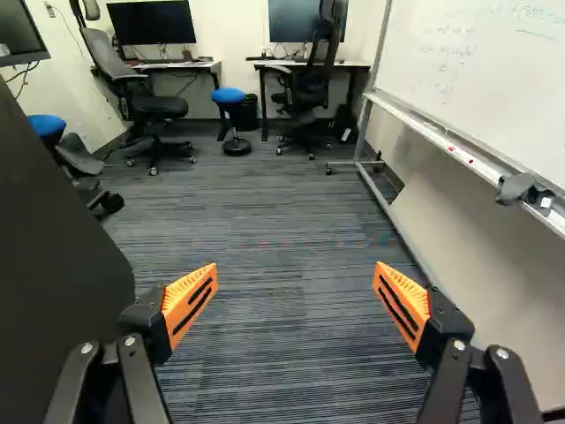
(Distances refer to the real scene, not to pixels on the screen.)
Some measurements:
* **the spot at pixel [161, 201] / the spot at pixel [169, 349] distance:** 1.83 meters
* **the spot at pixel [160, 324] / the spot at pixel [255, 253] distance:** 1.19 meters
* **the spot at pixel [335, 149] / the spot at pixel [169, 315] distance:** 2.56 meters
